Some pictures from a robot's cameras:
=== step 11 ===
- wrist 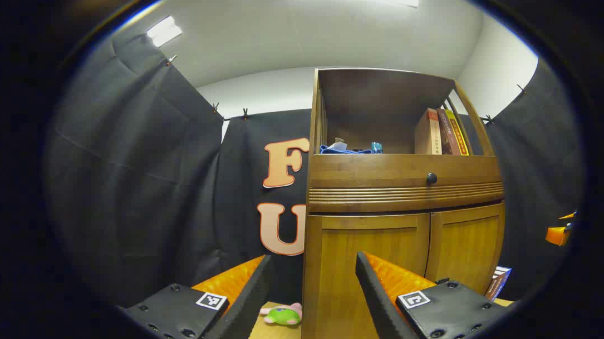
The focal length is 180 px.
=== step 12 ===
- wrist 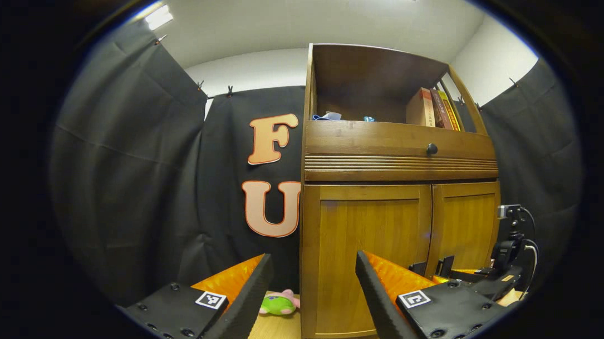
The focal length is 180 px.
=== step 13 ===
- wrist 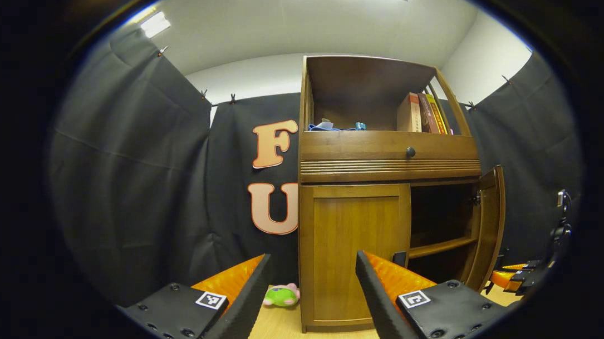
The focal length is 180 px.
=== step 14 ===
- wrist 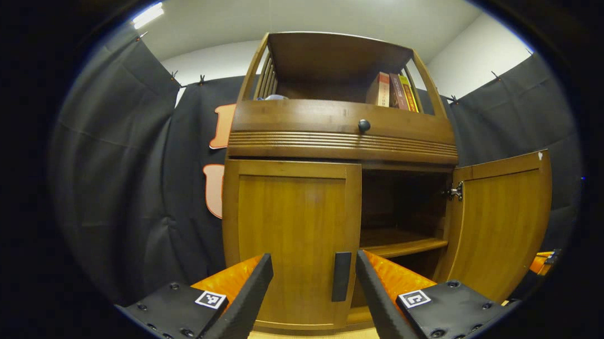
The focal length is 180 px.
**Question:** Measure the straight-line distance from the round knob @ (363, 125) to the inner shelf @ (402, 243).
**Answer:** 36.6 cm

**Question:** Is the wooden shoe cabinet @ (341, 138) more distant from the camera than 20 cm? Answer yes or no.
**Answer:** Yes

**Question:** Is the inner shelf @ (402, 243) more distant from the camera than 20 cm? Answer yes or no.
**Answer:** Yes

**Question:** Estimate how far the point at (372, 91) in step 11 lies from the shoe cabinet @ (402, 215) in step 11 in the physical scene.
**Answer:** 61.7 cm

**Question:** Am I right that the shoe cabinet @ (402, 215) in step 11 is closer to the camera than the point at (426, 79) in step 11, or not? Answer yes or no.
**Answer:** Yes

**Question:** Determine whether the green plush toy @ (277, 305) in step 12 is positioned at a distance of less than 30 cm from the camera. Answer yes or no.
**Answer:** No

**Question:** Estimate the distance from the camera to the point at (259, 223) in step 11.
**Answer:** 90.3 cm

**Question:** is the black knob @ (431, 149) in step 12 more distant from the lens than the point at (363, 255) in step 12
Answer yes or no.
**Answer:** Yes

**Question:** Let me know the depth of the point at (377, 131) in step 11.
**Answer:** 80.2 cm

